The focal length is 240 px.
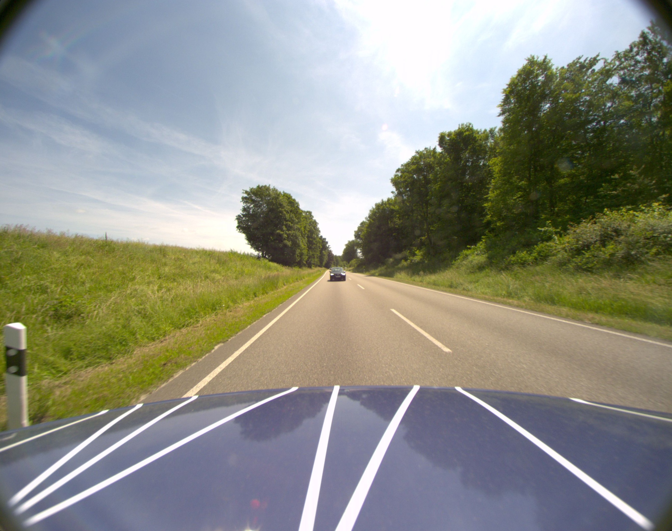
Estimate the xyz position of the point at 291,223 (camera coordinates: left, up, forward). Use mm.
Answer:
(8488, 8269, 43526)

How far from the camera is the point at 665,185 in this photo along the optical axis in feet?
47.1

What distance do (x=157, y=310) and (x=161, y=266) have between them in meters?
8.36

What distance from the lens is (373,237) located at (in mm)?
70655

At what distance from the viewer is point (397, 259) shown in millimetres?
54002

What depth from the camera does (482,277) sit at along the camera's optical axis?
17.0 meters

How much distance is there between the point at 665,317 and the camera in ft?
18.8

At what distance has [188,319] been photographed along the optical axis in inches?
278

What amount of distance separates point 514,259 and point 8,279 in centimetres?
2281

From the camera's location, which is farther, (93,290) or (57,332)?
(93,290)

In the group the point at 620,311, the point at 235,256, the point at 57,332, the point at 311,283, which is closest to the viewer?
the point at 57,332

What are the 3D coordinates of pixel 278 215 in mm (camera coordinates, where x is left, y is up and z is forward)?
(10432, 9276, 41722)

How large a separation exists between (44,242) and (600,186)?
1348 inches

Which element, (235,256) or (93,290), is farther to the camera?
(235,256)

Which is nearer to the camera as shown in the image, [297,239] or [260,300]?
[260,300]

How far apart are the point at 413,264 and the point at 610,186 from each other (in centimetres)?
2289

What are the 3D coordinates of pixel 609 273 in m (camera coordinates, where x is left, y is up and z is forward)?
(-11.35, -0.22, 9.85)

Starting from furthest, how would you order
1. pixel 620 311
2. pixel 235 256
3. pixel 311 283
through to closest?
pixel 235 256, pixel 311 283, pixel 620 311

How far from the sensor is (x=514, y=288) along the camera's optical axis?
11172 mm

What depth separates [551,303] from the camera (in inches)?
350

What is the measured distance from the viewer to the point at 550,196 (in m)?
25.4

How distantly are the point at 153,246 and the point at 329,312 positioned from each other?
1679cm

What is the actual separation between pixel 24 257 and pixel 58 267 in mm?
855
